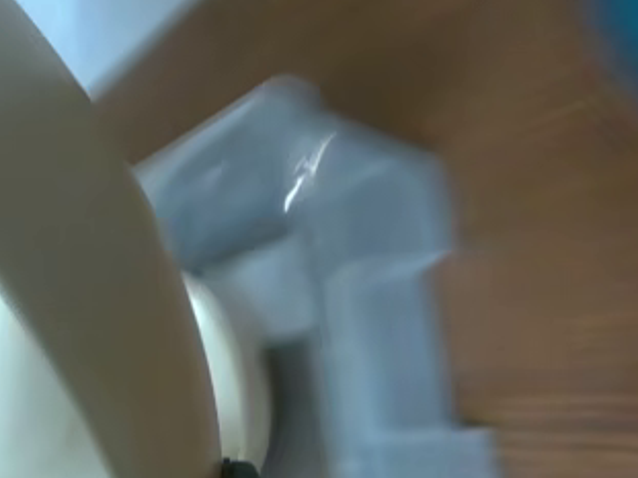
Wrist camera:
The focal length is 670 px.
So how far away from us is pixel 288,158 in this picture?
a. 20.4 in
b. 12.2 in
a.
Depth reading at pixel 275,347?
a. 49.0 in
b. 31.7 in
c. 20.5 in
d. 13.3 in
c.
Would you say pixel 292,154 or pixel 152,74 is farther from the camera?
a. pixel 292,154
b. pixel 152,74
b.
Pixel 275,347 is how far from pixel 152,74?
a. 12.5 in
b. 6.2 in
a.
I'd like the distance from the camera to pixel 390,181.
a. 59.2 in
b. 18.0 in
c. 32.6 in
b.
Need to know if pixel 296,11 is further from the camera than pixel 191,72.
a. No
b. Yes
a.
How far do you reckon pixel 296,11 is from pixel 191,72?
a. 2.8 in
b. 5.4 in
b.
